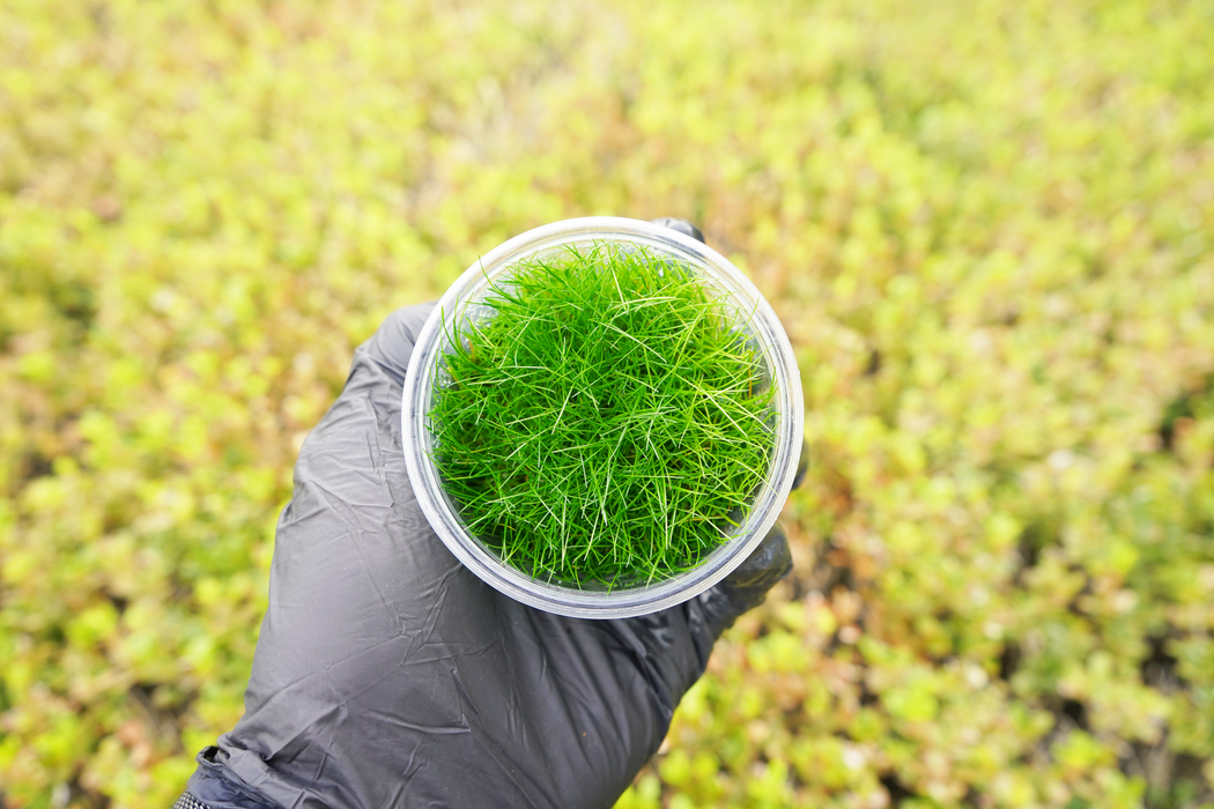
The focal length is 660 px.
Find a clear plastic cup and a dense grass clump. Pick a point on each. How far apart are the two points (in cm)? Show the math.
Clear plastic cup: pixel (474, 307), depth ≈ 13.5 cm
Dense grass clump: pixel (604, 418), depth ≈ 12.1 cm
Offset across the image ≈ 3.5 cm
Depth offset = 13.5 − 12.1 = 1.4 cm
Distance = √(offset across the image² + depth offset²) = √(3.5² + 1.4²) = 3.8 cm
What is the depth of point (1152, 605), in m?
0.185
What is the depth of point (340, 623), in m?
0.125
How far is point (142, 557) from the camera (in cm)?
18.4
